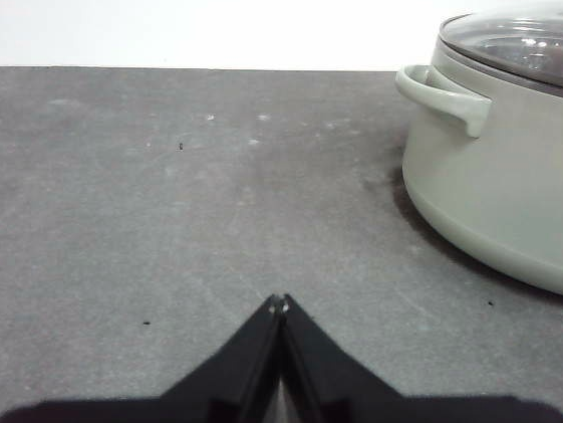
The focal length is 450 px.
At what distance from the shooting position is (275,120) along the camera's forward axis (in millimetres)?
552

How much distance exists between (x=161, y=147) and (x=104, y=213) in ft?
0.424

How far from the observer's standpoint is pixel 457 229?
0.312m

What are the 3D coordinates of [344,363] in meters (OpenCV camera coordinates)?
(0.013, 0.030, 0.090)

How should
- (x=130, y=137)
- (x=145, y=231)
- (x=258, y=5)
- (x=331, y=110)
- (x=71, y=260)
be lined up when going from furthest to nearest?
(x=258, y=5)
(x=331, y=110)
(x=130, y=137)
(x=145, y=231)
(x=71, y=260)

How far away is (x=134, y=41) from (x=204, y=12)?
0.115 meters

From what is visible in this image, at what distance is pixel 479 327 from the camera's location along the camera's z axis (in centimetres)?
28.2

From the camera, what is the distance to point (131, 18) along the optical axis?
26.95 inches

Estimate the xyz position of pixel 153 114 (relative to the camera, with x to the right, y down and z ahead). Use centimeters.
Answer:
(-15.5, -11.7, 55.1)

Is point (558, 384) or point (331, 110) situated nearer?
point (558, 384)

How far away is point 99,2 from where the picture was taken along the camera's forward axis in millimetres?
669

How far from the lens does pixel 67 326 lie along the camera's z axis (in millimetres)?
268

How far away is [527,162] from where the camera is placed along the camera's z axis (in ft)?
0.859

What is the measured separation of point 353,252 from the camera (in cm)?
33.9

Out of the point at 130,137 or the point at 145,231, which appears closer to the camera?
the point at 145,231

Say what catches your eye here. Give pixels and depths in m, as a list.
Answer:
- pot [513, 167]: 0.268 m

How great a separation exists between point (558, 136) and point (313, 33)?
1.771 feet

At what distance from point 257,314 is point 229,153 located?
37.0 cm
